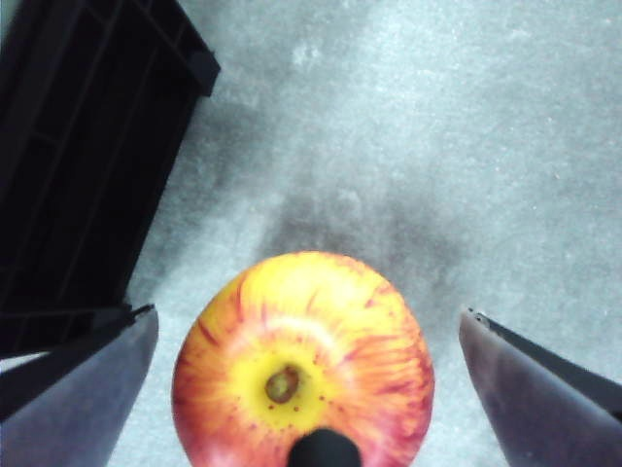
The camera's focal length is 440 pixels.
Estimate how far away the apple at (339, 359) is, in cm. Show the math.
Real size ≈ 6.5 cm
Edges: (178, 359), (430, 359)
Apparent size = 430 − 178 = 252 px
Distance from the camera = focal length × real size / apparent size = 440 × 6.5 / 252 = 11.3 cm
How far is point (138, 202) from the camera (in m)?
0.168
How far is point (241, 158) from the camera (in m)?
0.181
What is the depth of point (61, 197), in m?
0.128
